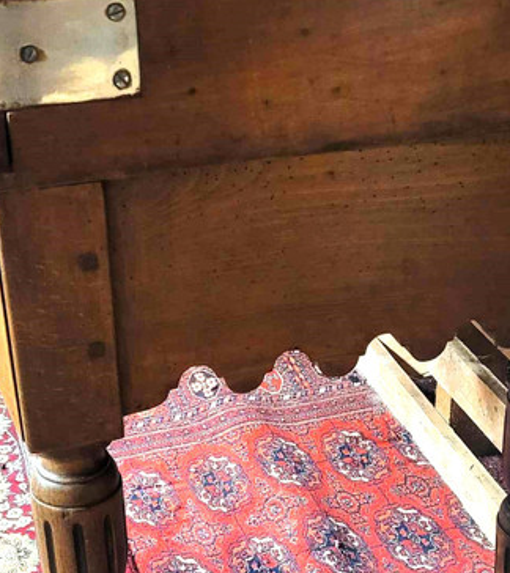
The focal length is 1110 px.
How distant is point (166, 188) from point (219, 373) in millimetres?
192

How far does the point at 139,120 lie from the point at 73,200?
8cm

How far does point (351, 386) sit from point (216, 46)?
1352 mm

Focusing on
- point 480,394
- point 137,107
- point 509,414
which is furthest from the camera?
point 480,394

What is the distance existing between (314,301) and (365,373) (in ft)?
3.79

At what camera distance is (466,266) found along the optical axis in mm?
1020

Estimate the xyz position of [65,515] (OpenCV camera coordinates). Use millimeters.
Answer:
(-179, 216, 1054)

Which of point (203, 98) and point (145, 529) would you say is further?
point (145, 529)

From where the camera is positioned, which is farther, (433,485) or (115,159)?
(433,485)

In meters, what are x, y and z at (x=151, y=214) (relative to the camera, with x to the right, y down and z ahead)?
(-0.08, -0.06, 0.91)

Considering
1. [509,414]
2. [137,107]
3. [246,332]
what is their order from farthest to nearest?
[509,414] > [246,332] > [137,107]

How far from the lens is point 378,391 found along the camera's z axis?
2081 millimetres

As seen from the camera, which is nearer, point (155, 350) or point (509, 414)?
point (155, 350)

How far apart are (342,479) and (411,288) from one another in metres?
0.89

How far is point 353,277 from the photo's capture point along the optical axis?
0.99 metres

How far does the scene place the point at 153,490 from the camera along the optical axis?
1.85 metres

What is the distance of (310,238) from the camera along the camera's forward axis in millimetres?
963

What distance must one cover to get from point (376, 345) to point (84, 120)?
4.26 ft

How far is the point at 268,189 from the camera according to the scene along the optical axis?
929mm

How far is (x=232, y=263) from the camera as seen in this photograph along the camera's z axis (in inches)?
37.5

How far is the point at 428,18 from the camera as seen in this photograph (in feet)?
2.84

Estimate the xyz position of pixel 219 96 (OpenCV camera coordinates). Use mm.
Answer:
(-27, -145, 853)

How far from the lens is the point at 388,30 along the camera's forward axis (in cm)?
86
